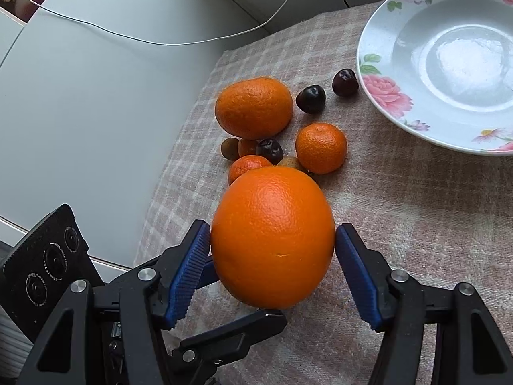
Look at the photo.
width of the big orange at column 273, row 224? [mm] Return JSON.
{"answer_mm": 58}
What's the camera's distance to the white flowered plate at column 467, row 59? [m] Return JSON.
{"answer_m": 0.125}
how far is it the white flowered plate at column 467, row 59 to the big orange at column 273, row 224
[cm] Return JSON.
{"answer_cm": 17.7}
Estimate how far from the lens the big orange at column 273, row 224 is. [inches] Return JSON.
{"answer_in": 4.0}
